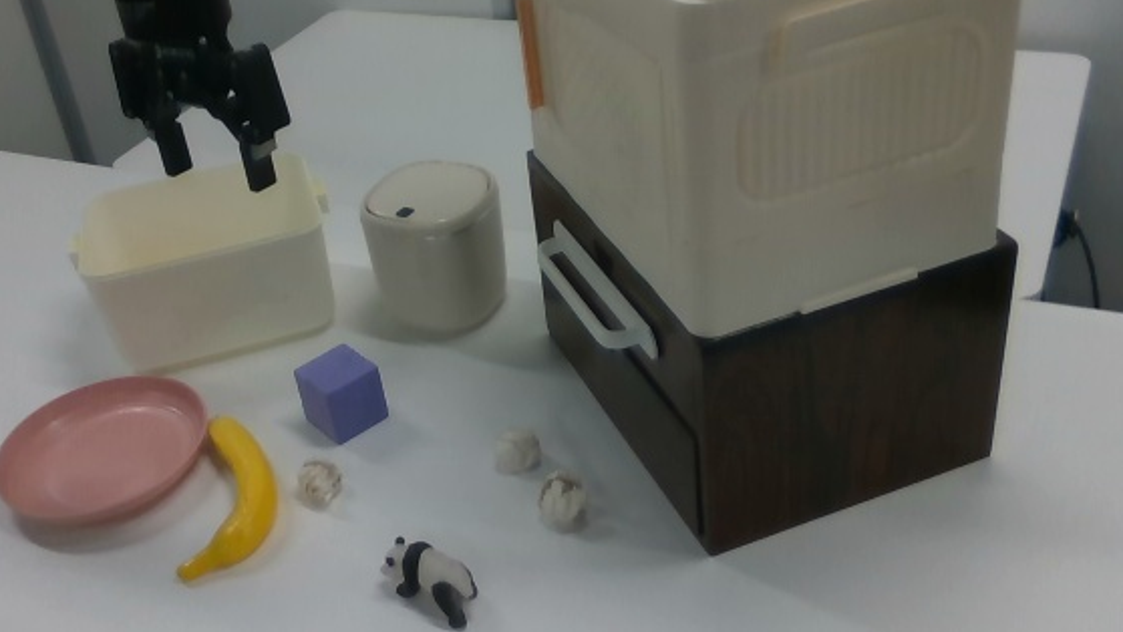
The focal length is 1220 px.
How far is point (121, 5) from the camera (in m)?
0.82
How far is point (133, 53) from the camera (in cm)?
89.0
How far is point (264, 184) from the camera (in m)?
0.87
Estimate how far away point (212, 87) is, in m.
0.84
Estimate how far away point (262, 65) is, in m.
0.83
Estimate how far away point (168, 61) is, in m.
0.86
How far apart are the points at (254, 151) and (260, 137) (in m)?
0.01
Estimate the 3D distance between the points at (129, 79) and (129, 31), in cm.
7.4
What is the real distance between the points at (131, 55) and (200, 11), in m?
0.10
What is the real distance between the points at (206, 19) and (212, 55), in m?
0.02
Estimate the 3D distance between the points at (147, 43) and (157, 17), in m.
0.02
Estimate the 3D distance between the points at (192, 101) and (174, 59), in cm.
3.1
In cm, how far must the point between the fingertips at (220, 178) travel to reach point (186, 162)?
4.4
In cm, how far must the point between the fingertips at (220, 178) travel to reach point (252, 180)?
5.1
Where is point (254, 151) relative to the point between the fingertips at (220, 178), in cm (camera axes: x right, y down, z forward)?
3.4, -1.4, -4.9
